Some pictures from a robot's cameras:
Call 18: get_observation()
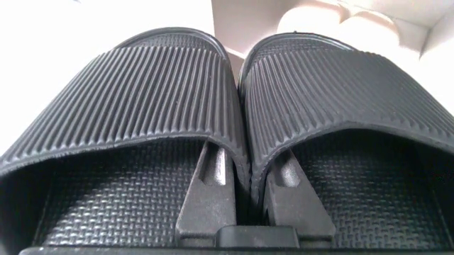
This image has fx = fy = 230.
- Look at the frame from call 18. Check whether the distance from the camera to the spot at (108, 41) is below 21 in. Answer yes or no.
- no
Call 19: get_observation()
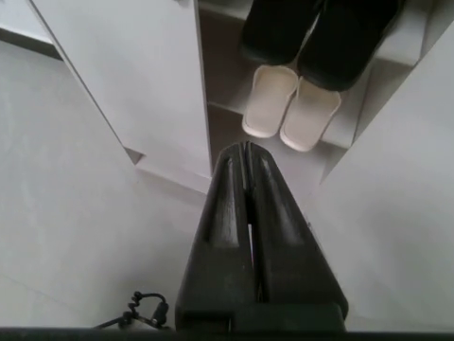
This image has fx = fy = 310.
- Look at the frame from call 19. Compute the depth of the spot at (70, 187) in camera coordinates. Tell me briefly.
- Around 38.1 in.
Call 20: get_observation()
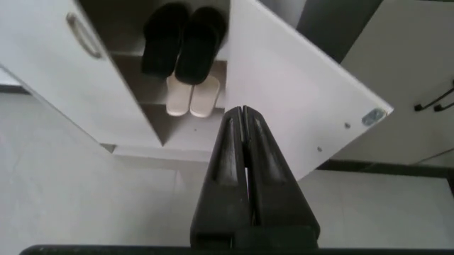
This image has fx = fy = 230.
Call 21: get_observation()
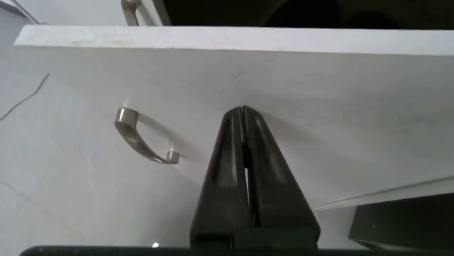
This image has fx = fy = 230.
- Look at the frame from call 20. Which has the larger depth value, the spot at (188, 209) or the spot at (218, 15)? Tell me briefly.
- It would be the spot at (188, 209).
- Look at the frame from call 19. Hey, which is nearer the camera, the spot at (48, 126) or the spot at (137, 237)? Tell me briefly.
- The spot at (137, 237), it seems.
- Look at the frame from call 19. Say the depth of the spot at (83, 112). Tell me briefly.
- I'd estimate 41.9 in.
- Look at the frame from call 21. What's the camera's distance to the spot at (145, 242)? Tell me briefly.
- Its depth is about 34.7 in.
